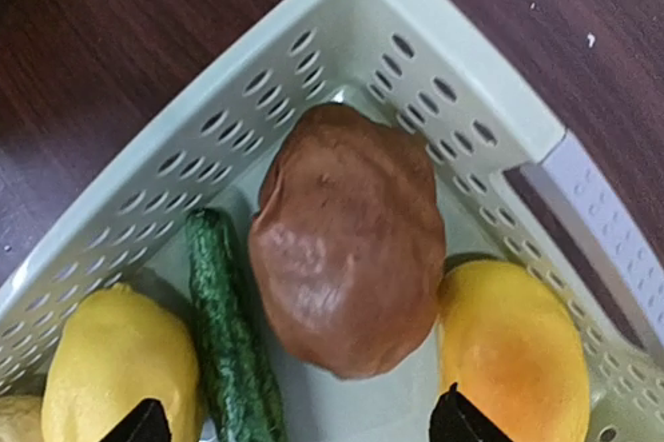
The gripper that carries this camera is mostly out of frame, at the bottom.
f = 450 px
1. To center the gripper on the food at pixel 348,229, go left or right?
I'm going with right.
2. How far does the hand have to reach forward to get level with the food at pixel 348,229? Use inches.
Something like 1.5 inches.
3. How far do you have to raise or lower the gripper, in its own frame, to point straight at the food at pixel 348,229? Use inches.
Move 1.1 inches up.
